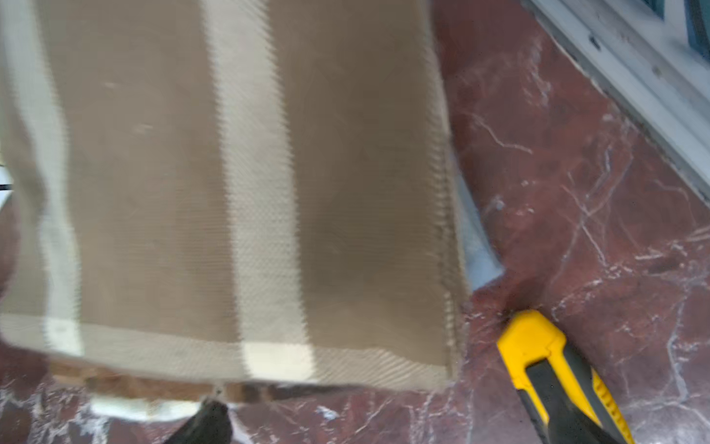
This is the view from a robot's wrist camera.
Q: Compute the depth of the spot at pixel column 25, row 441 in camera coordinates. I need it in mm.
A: The spot at pixel column 25, row 441 sits about 368 millimeters away.
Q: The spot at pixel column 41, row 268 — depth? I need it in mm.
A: It's 219 millimeters away.
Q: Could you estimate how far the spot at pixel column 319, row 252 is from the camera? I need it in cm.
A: Somewhere near 13.4 centimeters.
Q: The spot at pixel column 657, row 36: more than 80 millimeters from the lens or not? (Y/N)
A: Y
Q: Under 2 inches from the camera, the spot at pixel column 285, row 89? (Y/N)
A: N
